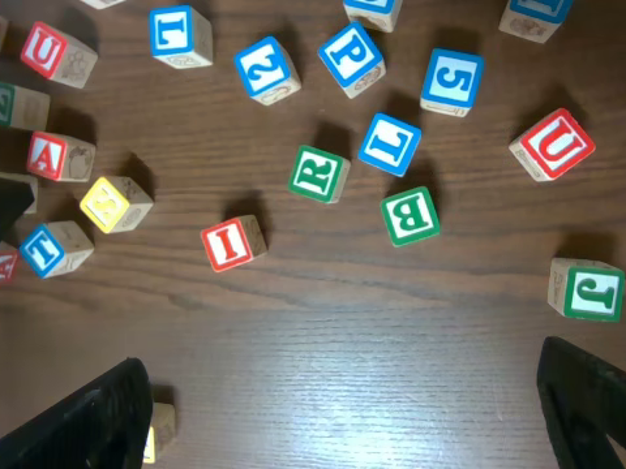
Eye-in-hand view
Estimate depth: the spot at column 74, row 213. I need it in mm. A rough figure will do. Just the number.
343

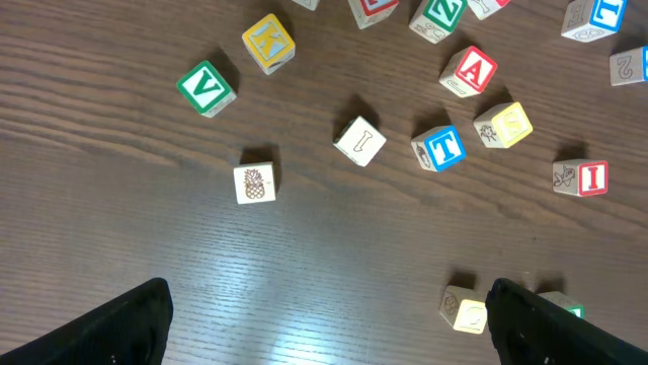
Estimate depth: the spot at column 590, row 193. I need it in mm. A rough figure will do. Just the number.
299

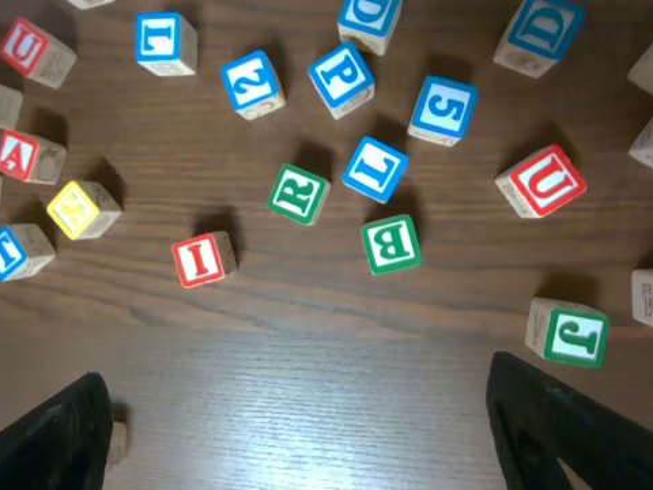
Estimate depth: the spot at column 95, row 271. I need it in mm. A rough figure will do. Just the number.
315

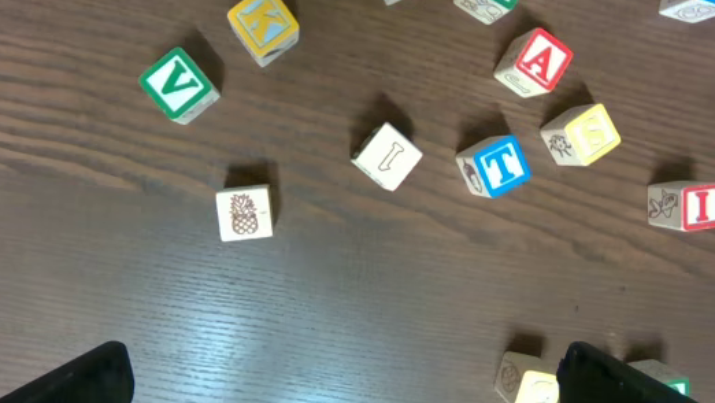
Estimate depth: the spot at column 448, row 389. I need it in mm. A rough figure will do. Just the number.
324

